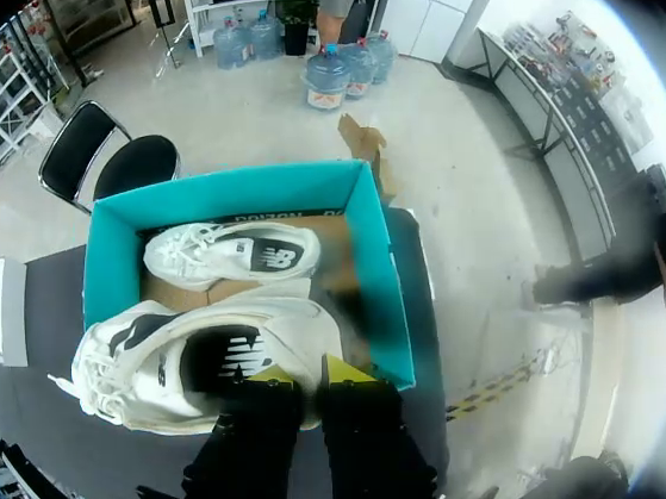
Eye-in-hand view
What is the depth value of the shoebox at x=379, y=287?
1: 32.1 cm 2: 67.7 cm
1
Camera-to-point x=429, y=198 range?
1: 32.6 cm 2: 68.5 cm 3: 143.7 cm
3
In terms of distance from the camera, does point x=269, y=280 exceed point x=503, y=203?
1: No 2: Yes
1
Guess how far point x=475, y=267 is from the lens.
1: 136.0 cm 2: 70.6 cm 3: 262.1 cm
1
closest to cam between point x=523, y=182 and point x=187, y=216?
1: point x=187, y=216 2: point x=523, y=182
1
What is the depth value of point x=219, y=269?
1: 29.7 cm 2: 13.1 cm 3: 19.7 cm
1
